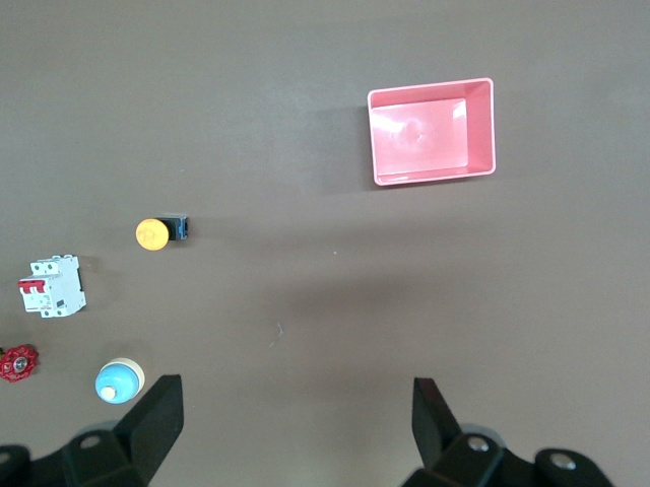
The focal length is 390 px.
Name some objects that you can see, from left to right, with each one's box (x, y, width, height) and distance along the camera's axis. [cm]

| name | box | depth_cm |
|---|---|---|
| red valve handwheel | [0, 345, 39, 37] | 54.3 |
| white circuit breaker | [18, 255, 68, 63] | 50.4 |
| blue and white bottle | [95, 358, 50, 46] | 55.5 |
| pink plastic tray | [368, 78, 128, 108] | 52.1 |

